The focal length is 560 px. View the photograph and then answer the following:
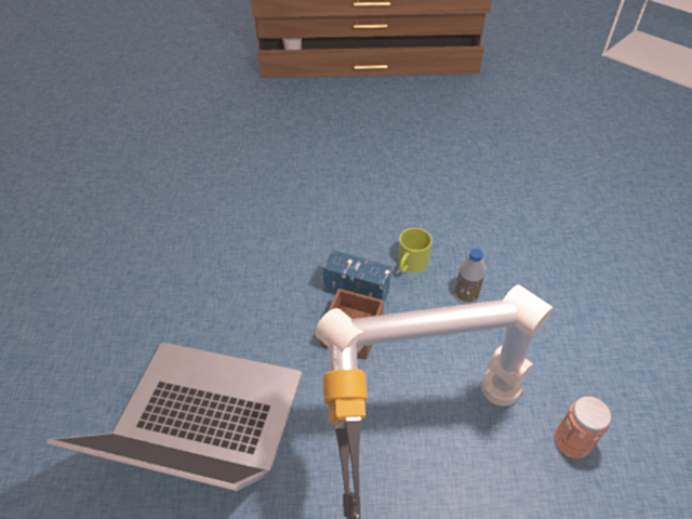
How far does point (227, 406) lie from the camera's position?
1201mm

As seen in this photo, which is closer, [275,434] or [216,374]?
[275,434]

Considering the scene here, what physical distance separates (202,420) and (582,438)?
30.11 inches

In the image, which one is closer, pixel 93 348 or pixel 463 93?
pixel 93 348

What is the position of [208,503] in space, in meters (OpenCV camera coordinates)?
(-0.268, 0.474, 1.081)

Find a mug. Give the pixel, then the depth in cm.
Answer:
(412, 257), 141.2 cm

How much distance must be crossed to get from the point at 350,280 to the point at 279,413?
0.35 metres

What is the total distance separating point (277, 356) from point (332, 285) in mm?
223

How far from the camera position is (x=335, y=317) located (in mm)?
972

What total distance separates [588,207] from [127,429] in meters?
1.35

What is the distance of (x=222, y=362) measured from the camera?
50.12 inches

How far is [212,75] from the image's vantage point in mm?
2117

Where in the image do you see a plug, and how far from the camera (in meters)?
(350, 506), 0.859 meters

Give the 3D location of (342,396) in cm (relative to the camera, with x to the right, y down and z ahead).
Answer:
(-0.6, 22.3, 90.6)

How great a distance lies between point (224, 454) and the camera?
1131mm

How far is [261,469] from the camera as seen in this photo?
3.585ft

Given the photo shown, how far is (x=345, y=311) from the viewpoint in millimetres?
1374

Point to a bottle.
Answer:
(470, 278)

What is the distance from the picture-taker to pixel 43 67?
2.17m

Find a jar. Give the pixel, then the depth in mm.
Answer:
[582, 427], 1042 mm
